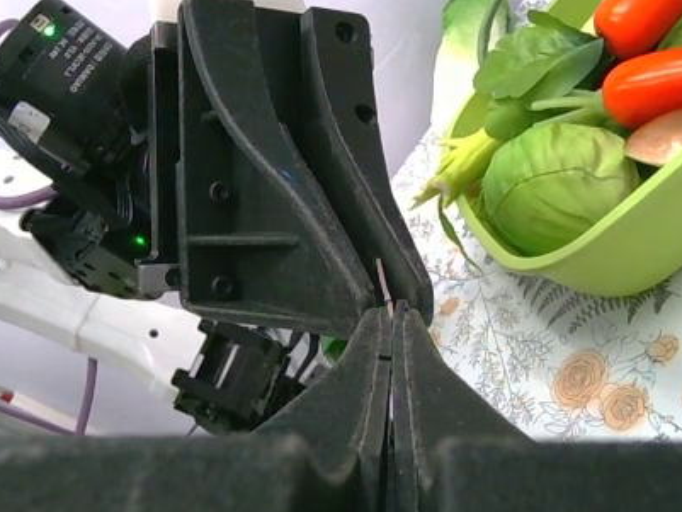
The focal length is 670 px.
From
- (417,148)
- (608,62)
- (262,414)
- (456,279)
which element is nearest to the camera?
(608,62)

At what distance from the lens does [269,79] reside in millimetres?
214

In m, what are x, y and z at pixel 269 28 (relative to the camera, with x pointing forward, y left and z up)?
(0.217, 0.023, 0.074)

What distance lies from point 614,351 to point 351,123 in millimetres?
261

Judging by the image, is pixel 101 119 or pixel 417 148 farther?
pixel 417 148

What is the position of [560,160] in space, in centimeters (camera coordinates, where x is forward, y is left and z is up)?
(37.9, -12.8, 5.6)

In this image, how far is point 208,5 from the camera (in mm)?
205

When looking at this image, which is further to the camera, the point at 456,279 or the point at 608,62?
the point at 456,279

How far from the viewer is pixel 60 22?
10.58 inches

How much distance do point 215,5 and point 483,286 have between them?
37.8 centimetres

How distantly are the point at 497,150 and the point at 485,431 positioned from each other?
355mm

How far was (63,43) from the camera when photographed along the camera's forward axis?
268 mm

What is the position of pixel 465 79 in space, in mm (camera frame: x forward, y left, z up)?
(635, -120, 171)

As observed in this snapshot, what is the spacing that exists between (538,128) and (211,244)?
0.848 feet

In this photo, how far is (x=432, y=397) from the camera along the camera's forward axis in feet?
0.310

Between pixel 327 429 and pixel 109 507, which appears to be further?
pixel 327 429

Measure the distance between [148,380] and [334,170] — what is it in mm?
376

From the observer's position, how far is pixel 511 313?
1.599 ft

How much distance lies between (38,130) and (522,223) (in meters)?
0.261

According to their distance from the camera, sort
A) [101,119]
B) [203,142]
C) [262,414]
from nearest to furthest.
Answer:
1. [203,142]
2. [101,119]
3. [262,414]

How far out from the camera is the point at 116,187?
12.61 inches

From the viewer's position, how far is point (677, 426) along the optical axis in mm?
328

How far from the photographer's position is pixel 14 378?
32.72 inches
